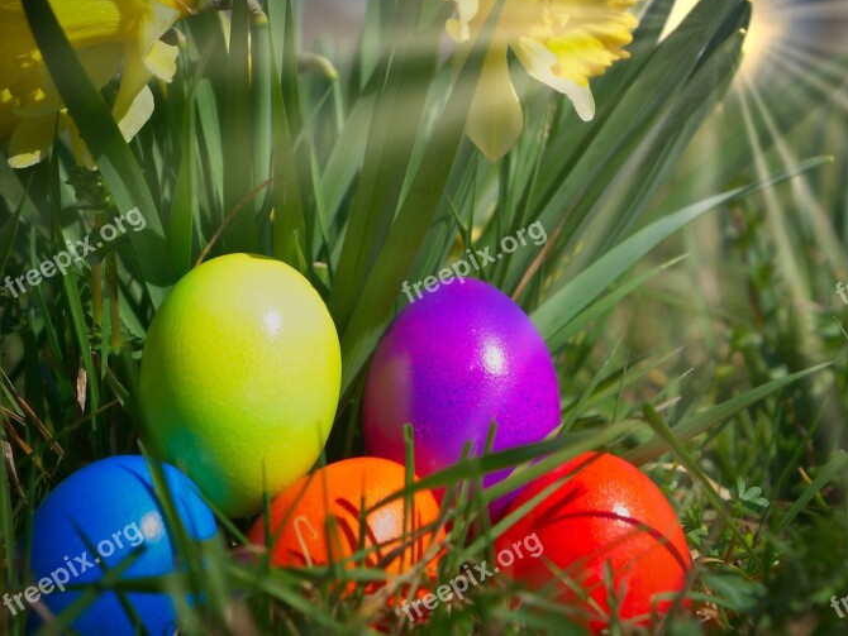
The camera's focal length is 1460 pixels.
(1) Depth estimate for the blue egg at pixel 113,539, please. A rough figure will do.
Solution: 0.31 m
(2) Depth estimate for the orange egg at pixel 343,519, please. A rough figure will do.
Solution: 0.32 m
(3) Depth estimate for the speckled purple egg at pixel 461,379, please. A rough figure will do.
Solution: 0.35 m
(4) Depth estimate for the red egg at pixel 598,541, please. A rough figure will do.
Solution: 0.32 m
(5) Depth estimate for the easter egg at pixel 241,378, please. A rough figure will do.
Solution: 0.33 m
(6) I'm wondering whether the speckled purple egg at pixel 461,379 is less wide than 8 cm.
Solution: Yes
